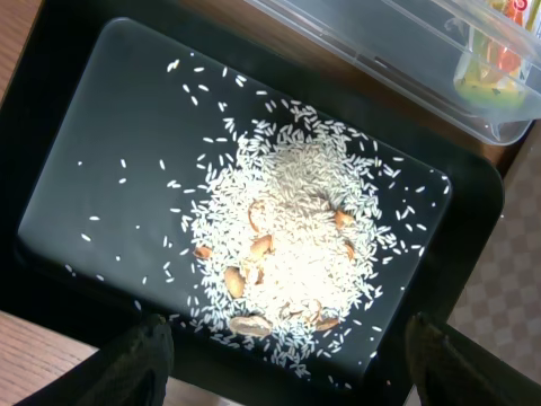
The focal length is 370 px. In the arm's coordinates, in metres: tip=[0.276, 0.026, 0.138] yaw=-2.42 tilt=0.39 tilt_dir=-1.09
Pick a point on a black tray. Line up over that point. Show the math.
Black tray: at (89, 314)
Spot straight below the gripper: (263, 239)
Offset right in the image ≈ -0.106 m
Offset up in the image ≈ -0.043 m
Image right, in the arm's axes = (cos(yaw), sin(yaw)) = (cos(-2.42), sin(-2.42)) = (-0.751, -0.661)
Image up, in the arm's axes = (-sin(yaw), cos(yaw)) = (0.661, -0.751)
Move = offset right × image right + offset up × image up = -0.106 × (-0.751, -0.661) + (-0.043) × (0.661, -0.751) = (0.051, 0.102) m
Goal = tip + move = (0.276, 0.026) + (0.051, 0.102) = (0.327, 0.128) m
Distance to move = √(0.051² + 0.102²) = 0.114 m
Already lined up (within 0.02 m)? 0.114 ≥ 0.02, so no
